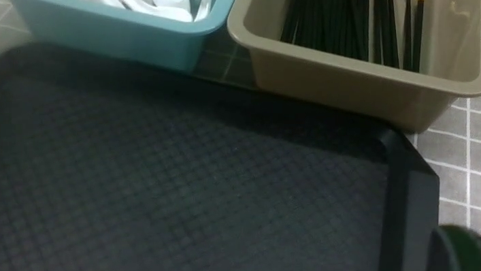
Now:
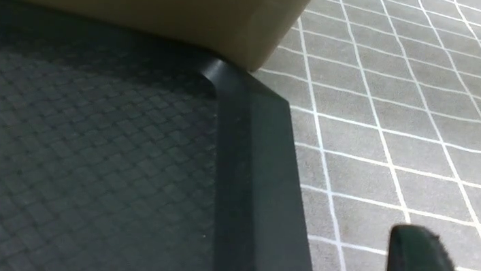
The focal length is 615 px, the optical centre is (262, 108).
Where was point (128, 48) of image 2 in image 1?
[327, 122]
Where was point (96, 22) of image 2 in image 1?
[305, 104]
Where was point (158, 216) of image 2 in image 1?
[342, 262]
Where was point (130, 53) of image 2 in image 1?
[328, 127]
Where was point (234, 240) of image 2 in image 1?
out of view
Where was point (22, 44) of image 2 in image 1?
[258, 124]
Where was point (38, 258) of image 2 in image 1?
out of view
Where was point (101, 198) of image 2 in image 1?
[307, 247]
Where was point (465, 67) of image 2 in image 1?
out of view
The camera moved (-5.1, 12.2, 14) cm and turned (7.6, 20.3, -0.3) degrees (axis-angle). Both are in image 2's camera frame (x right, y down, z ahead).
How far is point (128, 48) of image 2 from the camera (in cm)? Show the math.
Match in image 1: (327, 122)
Lens distortion: small
Without the rotation = (327, 122) rotated by (-7.6, -20.3, 0.3) degrees = (104, 206)
Disparity in y = 206 - 48 = 158 px
Pixels from centre = 206 - 108 = 98 px
Depth = (focal length * move down - pixels from centre * move ahead) / disparity = (615 * 12.2 - 98 * 14) / 158 = (7503 - 1372) / 158 = 6131 / 158 = 38.8 cm
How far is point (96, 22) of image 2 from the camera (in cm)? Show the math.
Match in image 1: (305, 104)
Lens distortion: small
Without the rotation = (305, 104) rotated by (-7.6, -20.3, 0.3) degrees = (81, 188)
Disparity in y = 188 - 22 = 166 px
Pixels from centre = 188 - 108 = 80 px
Depth = (focal length * move down - pixels from centre * move ahead) / disparity = (615 * 12.2 - 80 * 14) / 166 = (7503 - 1120) / 166 = 6383 / 166 = 38.5 cm
